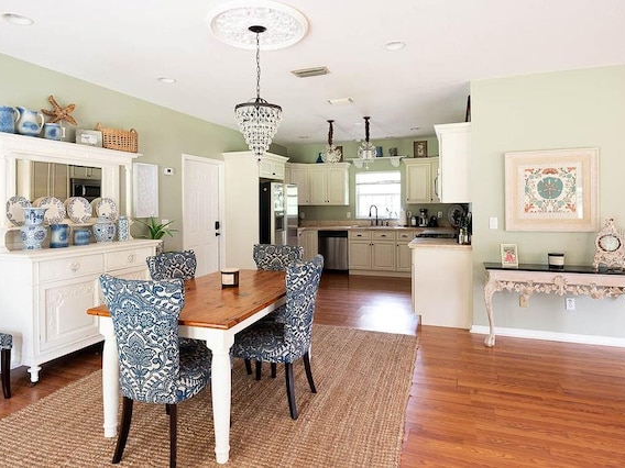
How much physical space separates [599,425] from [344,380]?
1.61 metres

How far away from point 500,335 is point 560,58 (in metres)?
2.62

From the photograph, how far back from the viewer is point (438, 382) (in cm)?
306

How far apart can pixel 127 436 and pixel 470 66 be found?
12.6ft

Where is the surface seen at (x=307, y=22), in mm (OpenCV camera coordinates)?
(-34, -1437, 2772)

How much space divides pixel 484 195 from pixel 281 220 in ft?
11.4

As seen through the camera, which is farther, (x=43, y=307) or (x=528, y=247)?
(x=528, y=247)

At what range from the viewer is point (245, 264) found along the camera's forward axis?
6160mm

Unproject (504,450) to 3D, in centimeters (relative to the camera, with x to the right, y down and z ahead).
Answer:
(103, 116, 218)

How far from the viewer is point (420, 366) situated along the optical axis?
338 cm

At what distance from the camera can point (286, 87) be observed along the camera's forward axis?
4.30 metres

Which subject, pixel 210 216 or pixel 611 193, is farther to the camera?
pixel 210 216

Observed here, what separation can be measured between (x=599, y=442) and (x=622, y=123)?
2.88 m

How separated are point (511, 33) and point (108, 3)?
2.75 m

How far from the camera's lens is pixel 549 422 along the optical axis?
2473 millimetres

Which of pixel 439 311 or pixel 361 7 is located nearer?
pixel 361 7

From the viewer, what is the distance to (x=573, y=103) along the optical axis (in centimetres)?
381

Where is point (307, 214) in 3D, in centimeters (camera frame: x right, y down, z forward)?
(-11, -41, 873)

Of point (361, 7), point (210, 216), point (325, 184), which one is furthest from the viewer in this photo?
point (325, 184)

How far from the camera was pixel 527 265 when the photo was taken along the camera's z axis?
3.90 metres

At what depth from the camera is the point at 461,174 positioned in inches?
175

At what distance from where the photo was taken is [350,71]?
3.82m

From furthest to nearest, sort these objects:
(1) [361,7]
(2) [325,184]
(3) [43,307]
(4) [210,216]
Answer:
1. (2) [325,184]
2. (4) [210,216]
3. (3) [43,307]
4. (1) [361,7]
